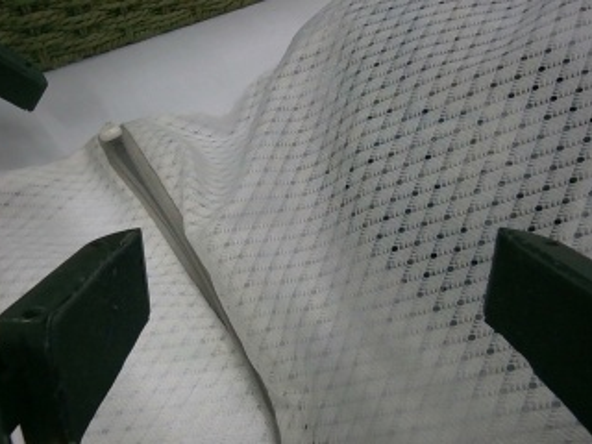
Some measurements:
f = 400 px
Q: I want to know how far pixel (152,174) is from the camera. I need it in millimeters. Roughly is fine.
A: Approximately 198mm
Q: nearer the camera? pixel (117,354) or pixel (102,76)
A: Pixel (117,354)
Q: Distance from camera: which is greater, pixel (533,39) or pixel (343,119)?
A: Pixel (343,119)
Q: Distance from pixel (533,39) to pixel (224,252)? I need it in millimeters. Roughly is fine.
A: Approximately 145mm
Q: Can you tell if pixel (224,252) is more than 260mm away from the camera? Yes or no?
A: No
